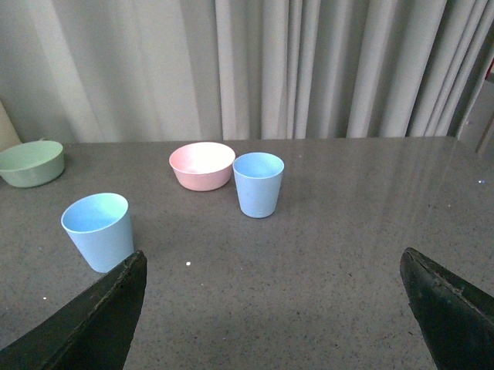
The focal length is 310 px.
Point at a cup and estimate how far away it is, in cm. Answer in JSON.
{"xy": [96, 221], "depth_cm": 40.4}
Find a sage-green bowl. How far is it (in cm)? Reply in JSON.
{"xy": [29, 158], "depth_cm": 62.2}
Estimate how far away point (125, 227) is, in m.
0.374
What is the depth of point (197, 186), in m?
0.538
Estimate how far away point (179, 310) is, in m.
0.347
